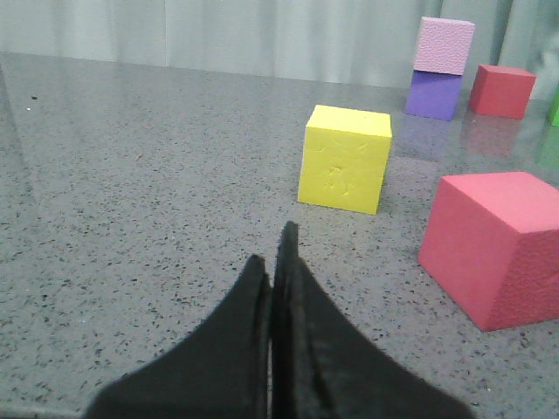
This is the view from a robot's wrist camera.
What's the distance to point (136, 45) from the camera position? 72.8 cm
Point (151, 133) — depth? 44.1 cm
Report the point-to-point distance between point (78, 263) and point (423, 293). 19.5 cm
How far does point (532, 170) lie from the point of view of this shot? 43.0 cm
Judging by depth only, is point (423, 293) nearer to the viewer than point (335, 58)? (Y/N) Y
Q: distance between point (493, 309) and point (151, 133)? 35.0 cm
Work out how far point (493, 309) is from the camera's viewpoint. 21.2 cm
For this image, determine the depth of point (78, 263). 24.3 cm
